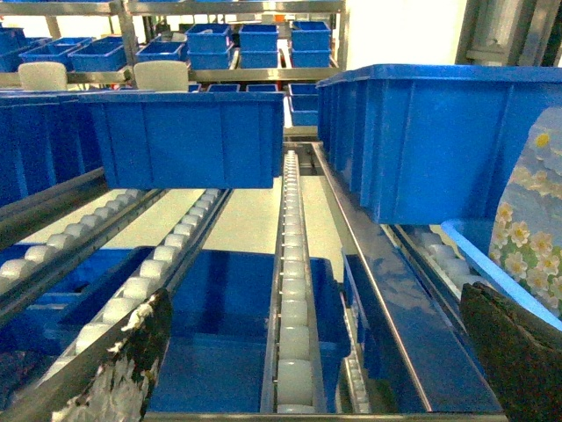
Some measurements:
How far laterally do the gripper fingers have to travel to be aligned with the flowered bag, in centimetres? Round it. Answer in JSON. Count right as positive.
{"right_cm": 18}
Along the approach axis only, how far from the fingertips to the flowered bag, in centimetres? Round it. Answer in JSON.
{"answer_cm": 16}
